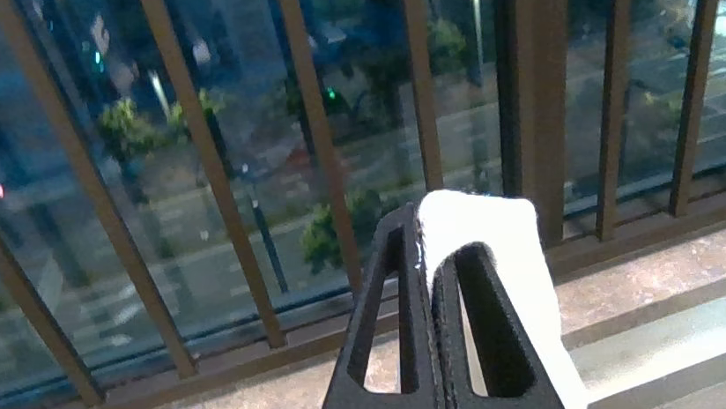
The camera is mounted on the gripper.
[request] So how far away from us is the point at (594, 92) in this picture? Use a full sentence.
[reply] Looking through the camera, the point at (594, 92) is about 79.7 centimeters away.
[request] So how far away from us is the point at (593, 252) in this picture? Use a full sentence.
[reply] Looking through the camera, the point at (593, 252) is about 87.1 centimeters away.
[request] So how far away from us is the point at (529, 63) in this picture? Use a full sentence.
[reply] Looking through the camera, the point at (529, 63) is about 71.8 centimeters away.
